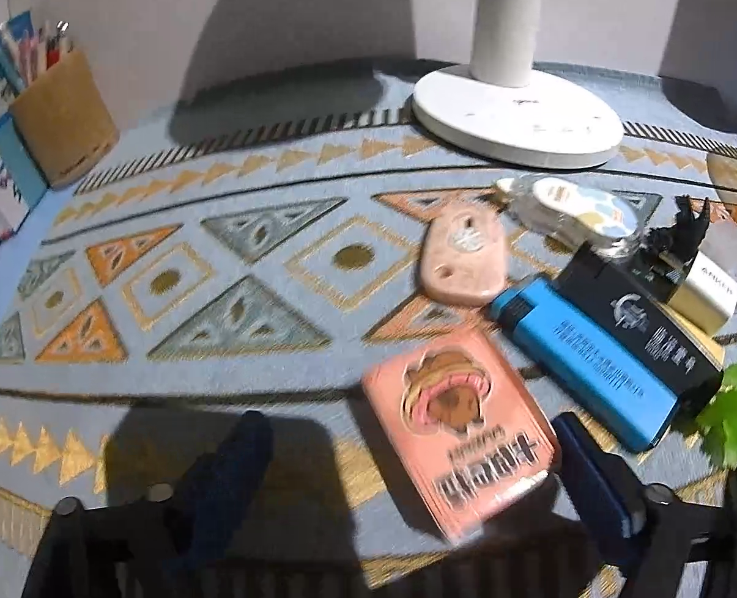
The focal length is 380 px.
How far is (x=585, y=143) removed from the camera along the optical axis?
189 millimetres

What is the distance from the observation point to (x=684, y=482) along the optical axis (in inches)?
3.47

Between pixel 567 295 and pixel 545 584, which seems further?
pixel 567 295

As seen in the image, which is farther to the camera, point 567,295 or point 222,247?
point 222,247

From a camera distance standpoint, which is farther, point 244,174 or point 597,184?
point 244,174

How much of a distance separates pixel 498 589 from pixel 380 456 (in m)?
0.059

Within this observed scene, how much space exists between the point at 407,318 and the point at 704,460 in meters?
0.137

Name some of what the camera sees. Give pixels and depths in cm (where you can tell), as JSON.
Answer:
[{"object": "pink box", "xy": [461, 430], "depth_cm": 9.8}, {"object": "white desk lamp", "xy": [516, 112], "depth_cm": 21.3}, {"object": "patterned woven cloth", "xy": [265, 271], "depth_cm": 16.9}, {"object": "pen holder", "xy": [63, 118]}]

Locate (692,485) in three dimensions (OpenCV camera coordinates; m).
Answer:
(0.117, 0.069, 0.087)

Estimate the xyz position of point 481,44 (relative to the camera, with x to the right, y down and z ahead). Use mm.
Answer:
(78, -190, 222)

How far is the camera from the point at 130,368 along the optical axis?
145mm

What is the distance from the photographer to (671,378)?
0.331 ft

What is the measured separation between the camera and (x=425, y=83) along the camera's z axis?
246mm

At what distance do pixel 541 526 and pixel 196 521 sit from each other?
0.323 ft

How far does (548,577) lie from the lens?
0.082 m

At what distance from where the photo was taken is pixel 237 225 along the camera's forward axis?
192 mm

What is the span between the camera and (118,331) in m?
0.158

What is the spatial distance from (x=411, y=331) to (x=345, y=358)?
27 mm
